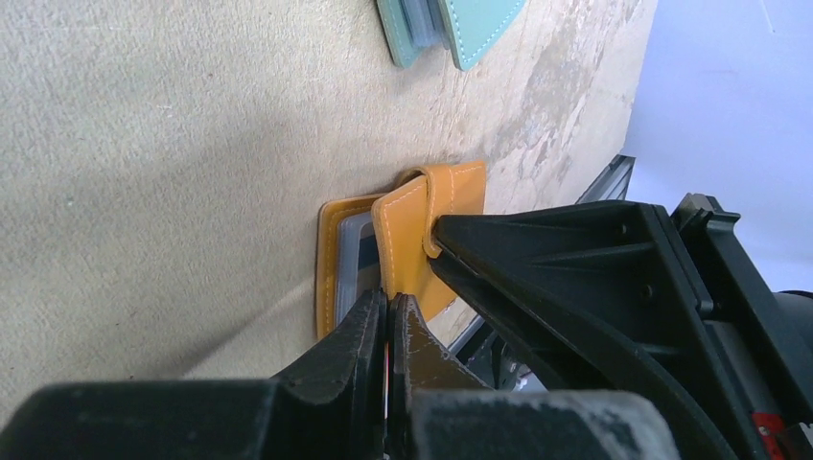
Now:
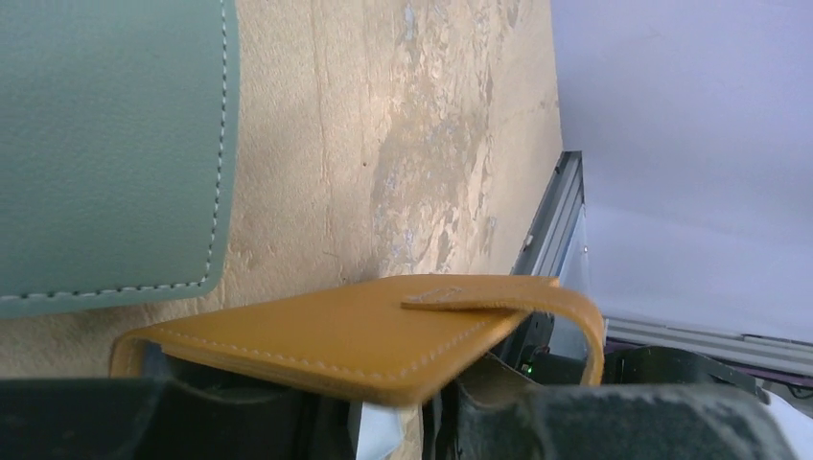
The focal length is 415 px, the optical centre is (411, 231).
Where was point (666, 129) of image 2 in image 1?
[714, 155]
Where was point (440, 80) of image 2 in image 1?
[579, 31]
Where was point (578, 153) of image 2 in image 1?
[632, 159]
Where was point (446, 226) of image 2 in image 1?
[548, 138]
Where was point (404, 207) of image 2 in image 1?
[537, 103]
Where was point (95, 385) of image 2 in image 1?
on the gripper
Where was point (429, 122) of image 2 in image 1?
[565, 55]
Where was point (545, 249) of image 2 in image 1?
hidden
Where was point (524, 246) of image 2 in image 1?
[576, 204]
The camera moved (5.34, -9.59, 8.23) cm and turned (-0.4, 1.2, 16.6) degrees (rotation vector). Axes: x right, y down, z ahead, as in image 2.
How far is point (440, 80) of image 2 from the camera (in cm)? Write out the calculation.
Match in image 1: (579, 31)
Lens distortion: small
With the camera's turn undone = (579, 31) rotated by (0.4, -1.2, -16.6) degrees = (506, -10)
Parallax in y = -10 − 80 = -90 px
Pixels from centre = -10 − 231 = -241 px
Depth = (focal length × move down − pixels from centre × move ahead) ÷ parallax = (415 × (-9.59) − (-241) × 8.23) ÷ (-90) = (-3979.85 − (-1983.43)) ÷ (-90) = -1996.42 ÷ (-90) = 22.2 cm
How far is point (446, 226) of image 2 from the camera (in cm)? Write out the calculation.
Match in image 1: (548, 138)
Lens distortion: small
With the camera's turn undone = (548, 138) rotated by (0.4, -1.2, -16.6) degrees = (506, 102)
Parallax in y = 102 − 226 = -124 px
Pixels from centre = 102 − 231 = -129 px
Depth = (focal length × move down − pixels from centre × move ahead) ÷ parallax = (415 × (-9.59) − (-129) × 8.23) ÷ (-124) = (-3979.85 − (-1061.67)) ÷ (-124) = -2918.18 ÷ (-124) = 23.5 cm
